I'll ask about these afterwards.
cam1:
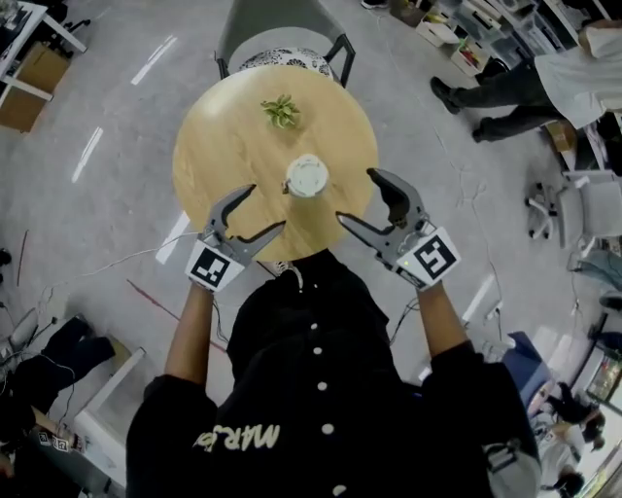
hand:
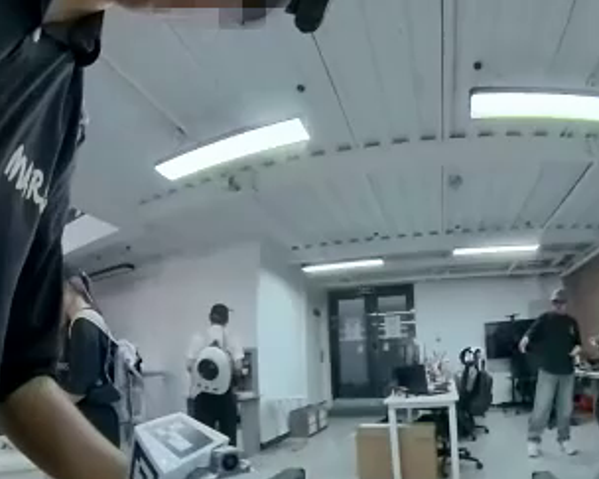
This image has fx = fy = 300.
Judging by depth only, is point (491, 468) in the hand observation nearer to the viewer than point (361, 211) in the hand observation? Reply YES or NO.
YES

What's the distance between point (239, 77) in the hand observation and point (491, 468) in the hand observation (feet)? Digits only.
12.5

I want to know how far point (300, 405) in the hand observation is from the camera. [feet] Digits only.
14.6

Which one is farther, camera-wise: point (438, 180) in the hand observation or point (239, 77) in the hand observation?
point (438, 180) in the hand observation

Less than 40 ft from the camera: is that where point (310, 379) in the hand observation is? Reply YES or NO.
YES

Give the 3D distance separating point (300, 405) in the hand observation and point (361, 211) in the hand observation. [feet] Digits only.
10.3

